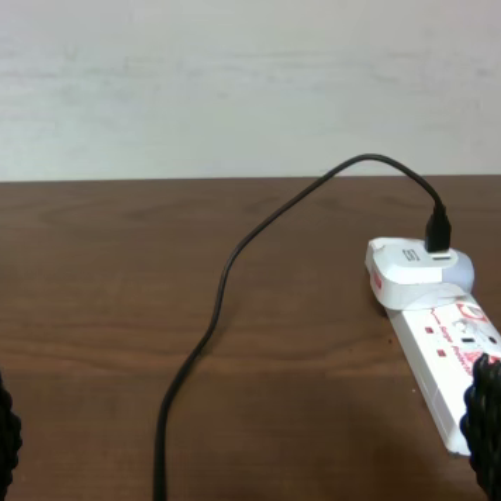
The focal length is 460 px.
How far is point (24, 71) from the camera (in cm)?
54.8
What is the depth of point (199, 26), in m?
0.520
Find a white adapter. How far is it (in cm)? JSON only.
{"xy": [421, 280], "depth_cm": 32.1}
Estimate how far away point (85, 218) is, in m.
0.524
